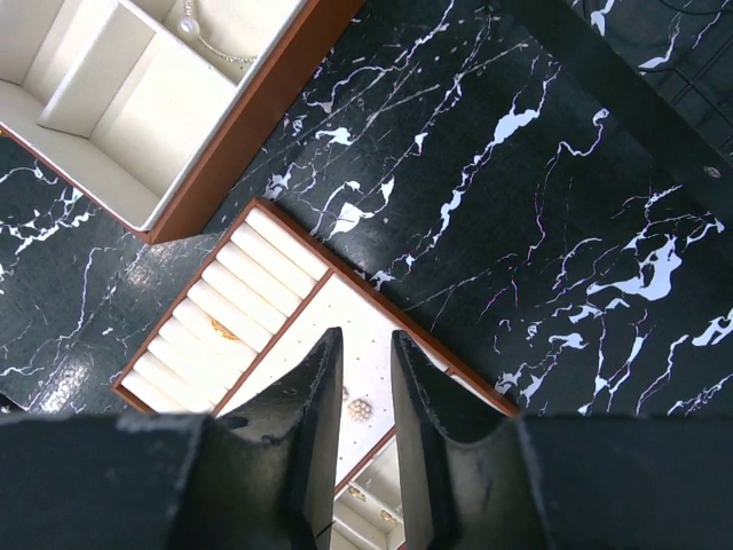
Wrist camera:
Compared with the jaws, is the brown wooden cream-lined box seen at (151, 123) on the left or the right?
Left

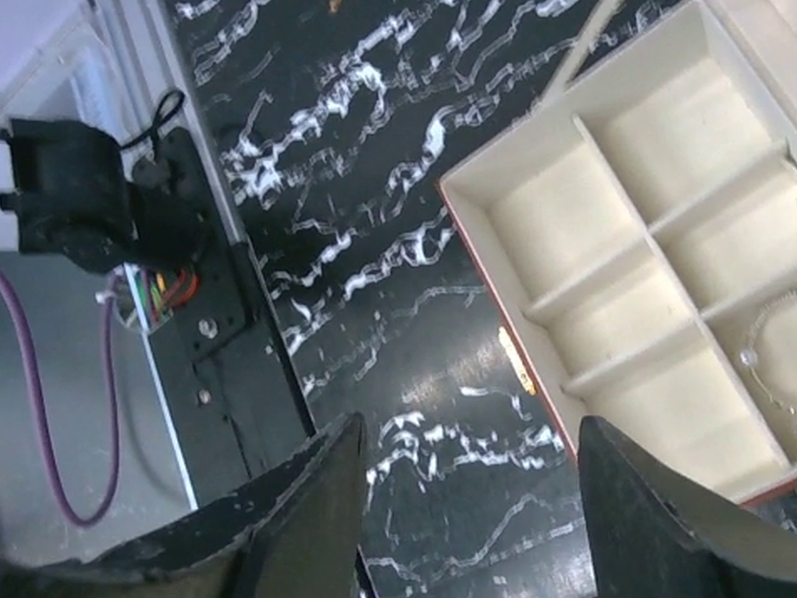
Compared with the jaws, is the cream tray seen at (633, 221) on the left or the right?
Right

